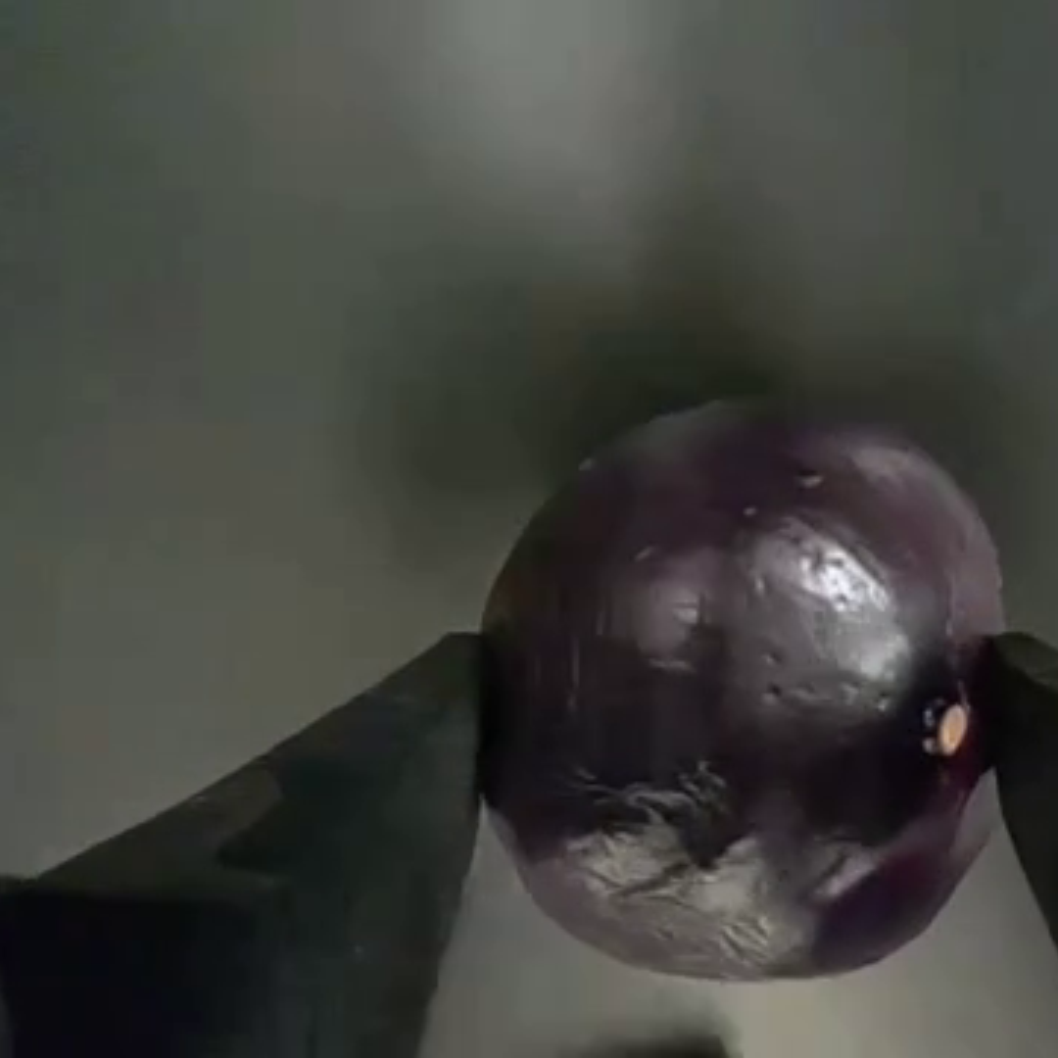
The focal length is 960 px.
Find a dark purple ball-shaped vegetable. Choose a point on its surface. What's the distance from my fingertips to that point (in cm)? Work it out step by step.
Where the fingertips would meet: pixel (759, 684), depth ~ 10.9 cm
Dark purple ball-shaped vegetable: pixel (742, 618), depth ~ 9.5 cm
Ahead = object depth - fingertip depth = 9.5 - 10.9 = -1.4 cm
Right of the fingertips ~ -0.3 cm
Down from the fingertips ~ -0.9 cm
Straight-line distance = sqrt(ahead**2 + right**2 + down**2) = sqrt((-1.4)**2 + (-0.3)**2 + (-0.9)**2) = 1.7 cm
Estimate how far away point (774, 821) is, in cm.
9.4
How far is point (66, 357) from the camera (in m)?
0.15
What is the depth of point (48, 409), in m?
0.15
